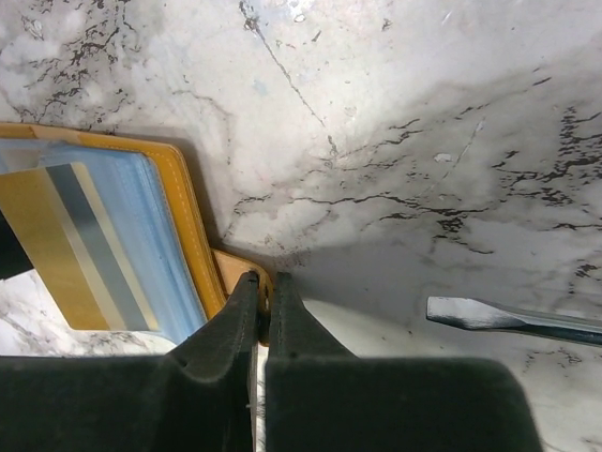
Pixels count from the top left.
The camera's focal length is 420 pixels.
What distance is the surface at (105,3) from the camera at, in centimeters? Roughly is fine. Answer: Approx. 13 cm.
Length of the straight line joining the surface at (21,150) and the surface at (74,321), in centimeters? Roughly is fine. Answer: Approx. 9 cm.
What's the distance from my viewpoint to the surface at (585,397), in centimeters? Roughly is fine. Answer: Approx. 11 cm.
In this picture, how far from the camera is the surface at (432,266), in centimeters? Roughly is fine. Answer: Approx. 12 cm.
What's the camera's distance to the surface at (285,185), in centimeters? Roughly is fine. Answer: Approx. 13 cm.
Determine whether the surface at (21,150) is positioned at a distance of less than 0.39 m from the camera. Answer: Yes.
